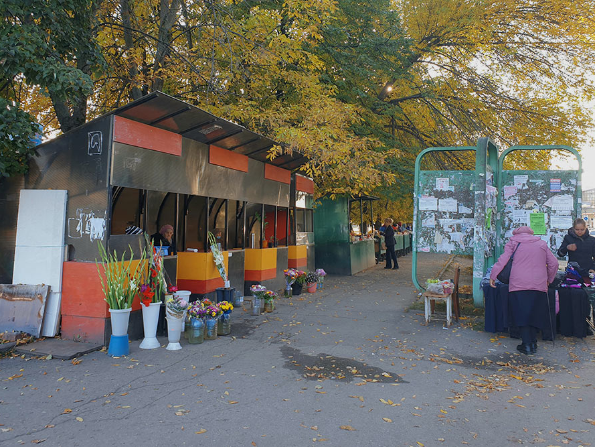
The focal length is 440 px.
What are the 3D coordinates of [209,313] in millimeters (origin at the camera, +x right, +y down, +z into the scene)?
(-1334, 1364, 6753)

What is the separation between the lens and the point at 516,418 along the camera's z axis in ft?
13.4

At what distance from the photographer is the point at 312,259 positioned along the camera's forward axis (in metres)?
14.3

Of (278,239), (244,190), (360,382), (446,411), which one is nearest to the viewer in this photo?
(446,411)

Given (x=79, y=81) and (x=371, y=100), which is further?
(x=371, y=100)

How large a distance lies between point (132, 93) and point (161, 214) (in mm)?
2986

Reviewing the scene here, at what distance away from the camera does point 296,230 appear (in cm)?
1323

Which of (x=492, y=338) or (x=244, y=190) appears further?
(x=244, y=190)

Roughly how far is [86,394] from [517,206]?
8.10 metres

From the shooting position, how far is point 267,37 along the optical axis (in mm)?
10239

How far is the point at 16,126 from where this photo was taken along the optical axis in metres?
6.40

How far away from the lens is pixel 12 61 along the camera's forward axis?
611 cm

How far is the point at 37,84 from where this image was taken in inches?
255

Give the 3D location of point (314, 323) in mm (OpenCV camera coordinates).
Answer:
(315, 1805, 8048)

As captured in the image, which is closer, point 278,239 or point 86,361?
point 86,361

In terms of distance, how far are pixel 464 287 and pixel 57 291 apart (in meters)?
8.98

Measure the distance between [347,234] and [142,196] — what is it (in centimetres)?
868

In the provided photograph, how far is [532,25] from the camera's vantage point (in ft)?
42.9

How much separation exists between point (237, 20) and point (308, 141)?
14.2ft

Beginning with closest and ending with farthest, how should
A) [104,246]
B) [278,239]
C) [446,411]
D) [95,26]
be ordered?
[446,411], [104,246], [95,26], [278,239]

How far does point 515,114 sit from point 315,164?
20.3ft

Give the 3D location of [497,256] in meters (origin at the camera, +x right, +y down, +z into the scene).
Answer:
(4.09, 0.67, 9.10)

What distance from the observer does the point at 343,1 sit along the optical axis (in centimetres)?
1275
